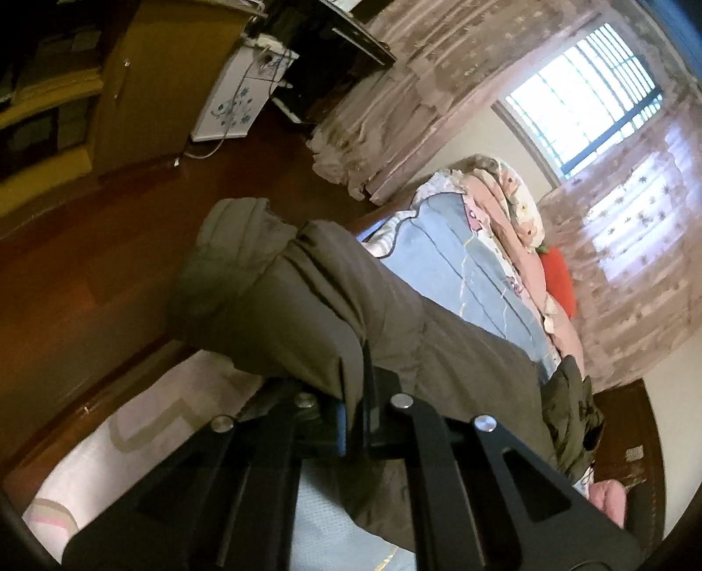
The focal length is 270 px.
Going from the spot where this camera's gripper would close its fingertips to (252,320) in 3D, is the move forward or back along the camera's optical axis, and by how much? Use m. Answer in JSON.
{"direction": "back", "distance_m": 0.037}

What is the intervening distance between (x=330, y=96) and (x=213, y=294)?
1412 millimetres

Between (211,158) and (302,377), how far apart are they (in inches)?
42.42

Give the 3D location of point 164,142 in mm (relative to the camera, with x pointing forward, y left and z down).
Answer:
(600, 570, -416)

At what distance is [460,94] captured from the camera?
0.977 m

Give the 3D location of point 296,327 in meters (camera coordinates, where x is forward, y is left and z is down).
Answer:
(0.090, 0.019, 0.016)

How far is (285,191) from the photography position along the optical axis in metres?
1.093

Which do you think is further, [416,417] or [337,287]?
[337,287]

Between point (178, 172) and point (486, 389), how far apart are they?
1019 mm

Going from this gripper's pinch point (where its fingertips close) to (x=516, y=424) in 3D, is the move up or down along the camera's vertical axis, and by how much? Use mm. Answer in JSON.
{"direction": "down", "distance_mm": 80}

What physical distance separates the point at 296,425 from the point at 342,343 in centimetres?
3.3

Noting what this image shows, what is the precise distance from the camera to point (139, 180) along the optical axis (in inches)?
24.50

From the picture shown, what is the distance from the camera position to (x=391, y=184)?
4.622 feet

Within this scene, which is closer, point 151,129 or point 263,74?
point 151,129

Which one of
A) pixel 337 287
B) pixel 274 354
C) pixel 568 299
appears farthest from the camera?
pixel 568 299

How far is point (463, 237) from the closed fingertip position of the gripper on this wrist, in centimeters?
51.8

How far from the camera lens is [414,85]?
1.033 meters

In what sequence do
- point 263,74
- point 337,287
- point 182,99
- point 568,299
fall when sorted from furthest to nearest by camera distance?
point 568,299, point 263,74, point 182,99, point 337,287

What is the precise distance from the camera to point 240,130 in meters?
0.933

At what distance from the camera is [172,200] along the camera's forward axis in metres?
0.698

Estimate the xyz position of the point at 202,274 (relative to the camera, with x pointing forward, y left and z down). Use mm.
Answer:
(101, 62, -2)

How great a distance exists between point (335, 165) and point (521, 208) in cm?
96.5

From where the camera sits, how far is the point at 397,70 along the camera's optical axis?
3.412 ft

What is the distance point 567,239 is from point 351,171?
1252mm

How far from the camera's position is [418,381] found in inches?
5.97

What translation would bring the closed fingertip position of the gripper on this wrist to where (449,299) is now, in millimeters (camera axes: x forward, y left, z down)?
(233, -139, -6)

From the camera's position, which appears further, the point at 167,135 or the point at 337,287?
the point at 167,135
